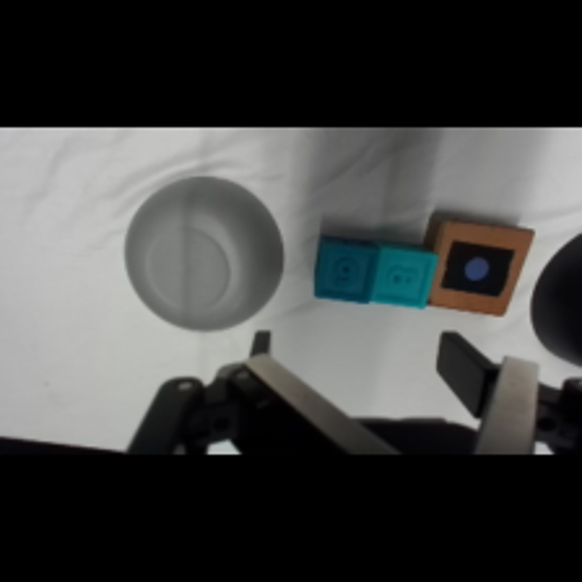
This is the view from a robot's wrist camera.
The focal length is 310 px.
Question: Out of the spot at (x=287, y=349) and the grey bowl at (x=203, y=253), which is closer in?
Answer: Of the spot at (x=287, y=349) and the grey bowl at (x=203, y=253), the shallower in depth is the grey bowl at (x=203, y=253).

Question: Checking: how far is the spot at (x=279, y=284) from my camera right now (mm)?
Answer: From where the picture was taken, the spot at (x=279, y=284) is about 368 mm away.

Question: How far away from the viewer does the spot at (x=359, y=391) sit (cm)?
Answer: The spot at (x=359, y=391) sits 41.2 cm from the camera.

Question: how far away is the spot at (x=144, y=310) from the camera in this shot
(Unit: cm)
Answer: The camera sees the spot at (x=144, y=310) at a depth of 39.4 cm.

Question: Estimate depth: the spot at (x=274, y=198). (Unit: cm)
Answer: The spot at (x=274, y=198) lies at roughly 34.4 cm from the camera.

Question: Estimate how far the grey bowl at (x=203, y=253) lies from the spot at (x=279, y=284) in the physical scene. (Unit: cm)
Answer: The spot at (x=279, y=284) and the grey bowl at (x=203, y=253) are 10.1 cm apart.

